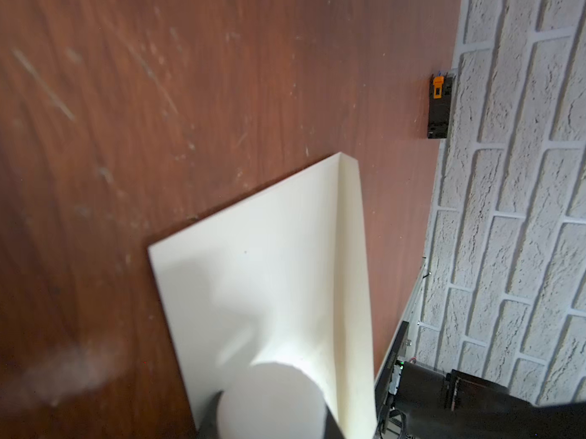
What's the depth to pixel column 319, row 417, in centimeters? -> 5.8 cm
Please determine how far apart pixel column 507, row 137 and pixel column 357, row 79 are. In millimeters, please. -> 503 mm
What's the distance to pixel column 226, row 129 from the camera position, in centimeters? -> 8.0 cm
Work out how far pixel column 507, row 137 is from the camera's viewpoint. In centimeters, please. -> 53.3 cm
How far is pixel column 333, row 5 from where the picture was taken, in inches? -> 5.0 in
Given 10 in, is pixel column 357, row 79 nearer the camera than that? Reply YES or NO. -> YES
